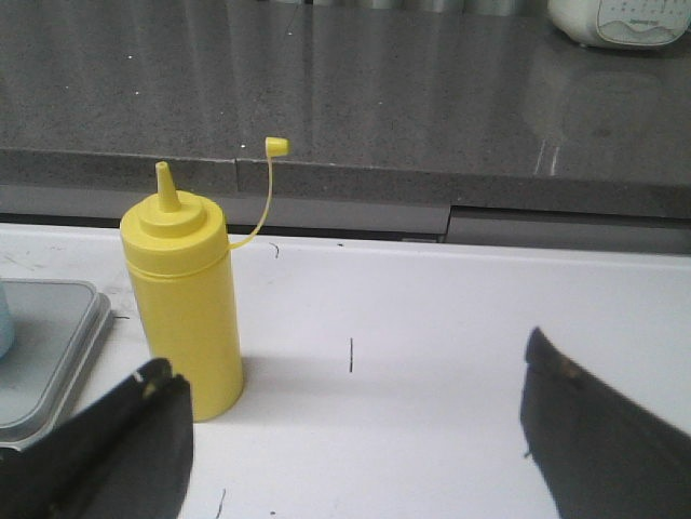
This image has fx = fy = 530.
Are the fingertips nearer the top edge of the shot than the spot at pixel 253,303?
no
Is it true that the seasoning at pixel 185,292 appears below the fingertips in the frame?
no
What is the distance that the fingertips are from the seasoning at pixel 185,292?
roughly 8.8 inches
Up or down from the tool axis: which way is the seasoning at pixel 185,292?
down
